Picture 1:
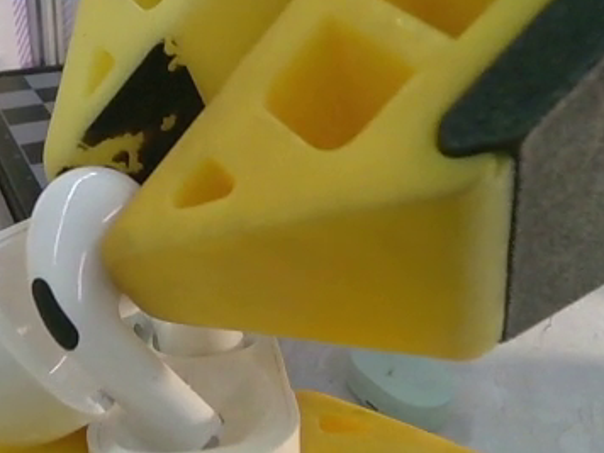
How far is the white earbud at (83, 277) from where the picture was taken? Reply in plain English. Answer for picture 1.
The white earbud at (83, 277) is at a depth of 6.2 cm.
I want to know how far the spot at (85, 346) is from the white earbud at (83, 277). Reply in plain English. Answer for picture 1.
The distance from the spot at (85, 346) to the white earbud at (83, 277) is 0.7 cm.
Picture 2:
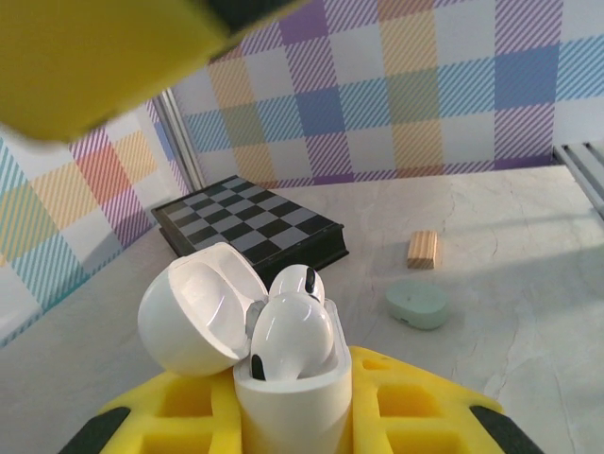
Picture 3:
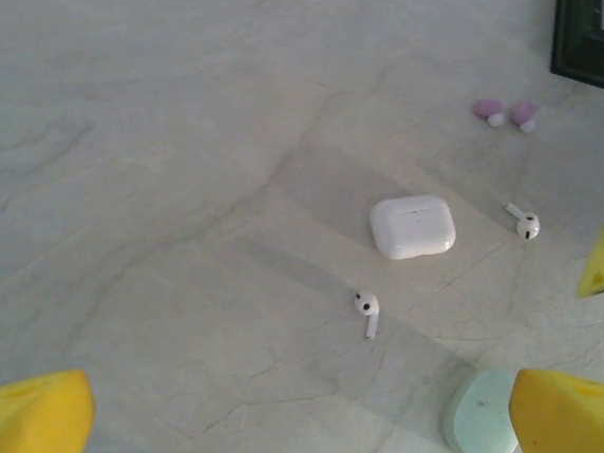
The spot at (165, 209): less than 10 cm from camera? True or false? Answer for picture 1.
true
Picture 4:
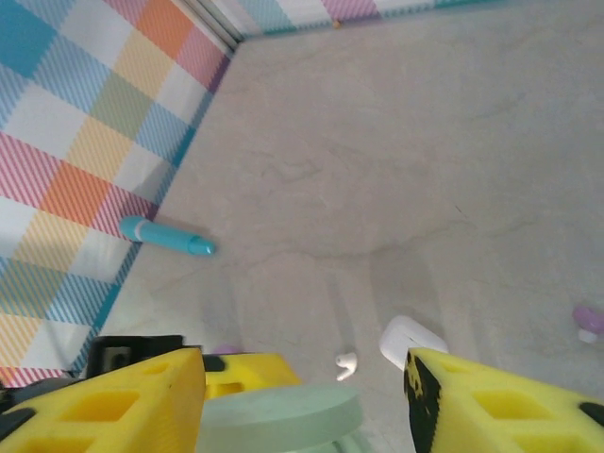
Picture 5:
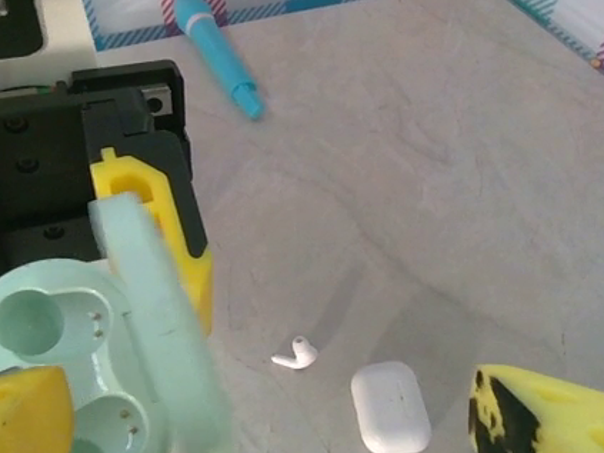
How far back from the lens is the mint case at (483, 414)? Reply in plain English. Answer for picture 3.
Measured from the camera, the mint case at (483, 414) is 25.1 cm away.
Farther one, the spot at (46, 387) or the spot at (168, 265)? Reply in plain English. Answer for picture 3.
Between the spot at (46, 387) and the spot at (168, 265), the greater distance from the camera belongs to the spot at (168, 265).
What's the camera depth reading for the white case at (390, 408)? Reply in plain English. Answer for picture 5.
From the lens, the white case at (390, 408) is about 37.5 cm away.
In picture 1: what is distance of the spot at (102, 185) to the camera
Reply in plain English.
The spot at (102, 185) is at a depth of 6.5 cm.
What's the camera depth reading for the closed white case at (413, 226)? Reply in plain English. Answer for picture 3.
In camera coordinates, the closed white case at (413, 226) has a depth of 29.3 cm.
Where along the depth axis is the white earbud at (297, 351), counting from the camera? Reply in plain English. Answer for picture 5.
The camera is separated from the white earbud at (297, 351) by 40.6 cm.
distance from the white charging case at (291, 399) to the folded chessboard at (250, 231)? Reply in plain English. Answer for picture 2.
In the real scene, the white charging case at (291, 399) and the folded chessboard at (250, 231) are separated by 46.2 cm, point to point.
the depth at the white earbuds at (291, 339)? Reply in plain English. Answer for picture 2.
Relative to the camera, the white earbuds at (291, 339) sits at a depth of 6.2 cm.
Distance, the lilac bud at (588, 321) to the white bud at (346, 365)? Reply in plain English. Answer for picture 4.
The estimated distance from the white bud at (346, 365) to the lilac bud at (588, 321) is 20.6 cm.
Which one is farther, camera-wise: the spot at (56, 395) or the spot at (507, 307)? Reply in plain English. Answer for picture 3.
Out of the spot at (56, 395) and the spot at (507, 307), the one further from the camera is the spot at (507, 307).
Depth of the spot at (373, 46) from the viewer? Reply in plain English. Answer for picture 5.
The spot at (373, 46) sits 68.0 cm from the camera.
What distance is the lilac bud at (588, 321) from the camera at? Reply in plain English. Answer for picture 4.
The z-distance from the camera to the lilac bud at (588, 321) is 27.9 cm.
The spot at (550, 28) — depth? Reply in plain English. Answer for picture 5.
The z-distance from the camera to the spot at (550, 28) is 74.0 cm.
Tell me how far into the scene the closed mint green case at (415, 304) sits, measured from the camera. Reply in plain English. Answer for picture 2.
The distance between the lens and the closed mint green case at (415, 304) is 33.9 cm.
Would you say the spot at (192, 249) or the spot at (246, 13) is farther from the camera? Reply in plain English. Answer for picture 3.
From the camera's viewpoint, the farther of the spot at (192, 249) and the spot at (246, 13) is the spot at (246, 13).
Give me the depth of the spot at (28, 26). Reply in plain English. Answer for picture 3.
The spot at (28, 26) lies at roughly 34.8 cm from the camera.
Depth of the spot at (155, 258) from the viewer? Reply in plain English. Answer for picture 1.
The spot at (155, 258) appears at a camera distance of 5.9 cm.
